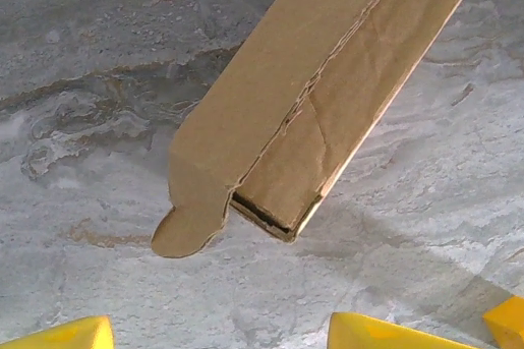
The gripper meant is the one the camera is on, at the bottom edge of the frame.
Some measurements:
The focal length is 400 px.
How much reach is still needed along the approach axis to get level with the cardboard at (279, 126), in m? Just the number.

0.067

